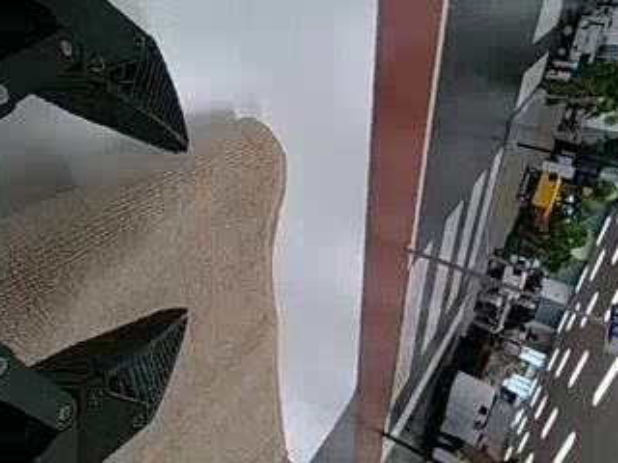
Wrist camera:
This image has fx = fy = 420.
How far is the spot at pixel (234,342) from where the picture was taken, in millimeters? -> I'd estimate 329 millimeters.
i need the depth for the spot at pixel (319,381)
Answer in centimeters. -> 54.8 centimeters from the camera.
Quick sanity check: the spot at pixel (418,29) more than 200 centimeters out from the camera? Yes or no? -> yes
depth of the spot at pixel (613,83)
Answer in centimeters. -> I'd say 729.8 centimeters.
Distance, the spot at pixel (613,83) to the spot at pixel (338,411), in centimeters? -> It comes to 922.7 centimeters.
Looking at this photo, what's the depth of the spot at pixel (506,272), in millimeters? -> Close to 7705 millimeters.
